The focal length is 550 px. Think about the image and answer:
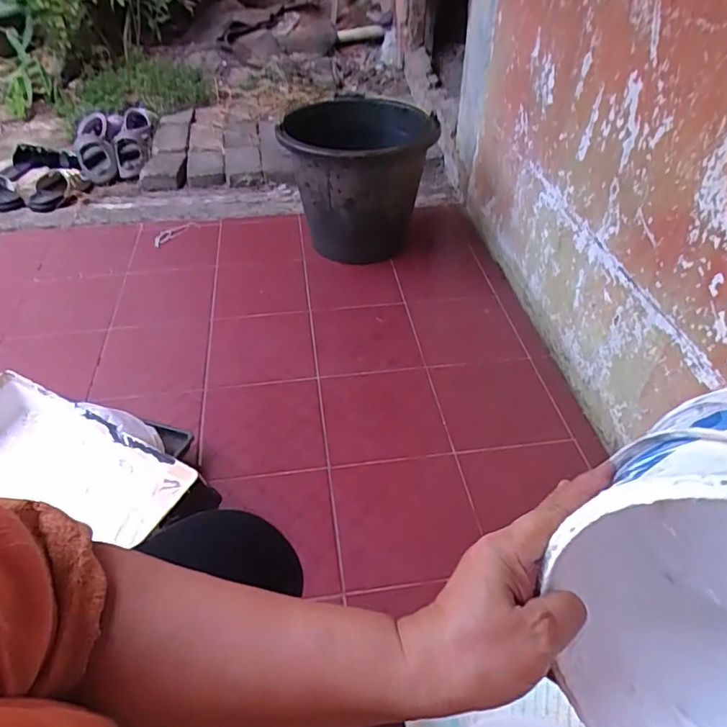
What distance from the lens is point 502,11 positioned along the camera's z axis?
45.05 inches

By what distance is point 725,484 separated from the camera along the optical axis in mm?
236

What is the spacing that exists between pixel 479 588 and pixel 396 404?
2.260 feet

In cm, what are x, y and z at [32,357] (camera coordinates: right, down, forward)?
(-62.4, -1.2, 103.7)

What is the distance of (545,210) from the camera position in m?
1.015

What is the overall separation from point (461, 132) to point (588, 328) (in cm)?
79.6

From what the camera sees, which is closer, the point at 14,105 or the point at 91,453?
the point at 91,453

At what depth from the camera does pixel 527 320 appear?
1119 millimetres

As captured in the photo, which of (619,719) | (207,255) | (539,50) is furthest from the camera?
(207,255)

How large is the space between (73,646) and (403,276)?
101.3cm

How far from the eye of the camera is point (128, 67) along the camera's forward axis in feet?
5.513

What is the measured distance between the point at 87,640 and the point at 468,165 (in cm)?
143.2

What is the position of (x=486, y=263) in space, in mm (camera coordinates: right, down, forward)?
(277, -227, 1243)

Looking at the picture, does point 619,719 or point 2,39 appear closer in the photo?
point 619,719

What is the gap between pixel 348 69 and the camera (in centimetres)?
198.4

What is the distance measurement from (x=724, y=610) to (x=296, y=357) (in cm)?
76.2

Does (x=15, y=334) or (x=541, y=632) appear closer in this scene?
(x=541, y=632)

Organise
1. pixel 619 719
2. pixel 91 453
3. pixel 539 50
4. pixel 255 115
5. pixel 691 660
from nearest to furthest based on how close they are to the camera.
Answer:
1. pixel 619 719
2. pixel 691 660
3. pixel 91 453
4. pixel 539 50
5. pixel 255 115

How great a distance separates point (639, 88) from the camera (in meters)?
0.739

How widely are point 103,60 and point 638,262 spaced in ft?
5.570

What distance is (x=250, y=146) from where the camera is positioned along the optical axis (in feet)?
5.234

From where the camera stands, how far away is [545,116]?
1004 mm

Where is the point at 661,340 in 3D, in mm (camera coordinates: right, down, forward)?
(396, -31, 731)
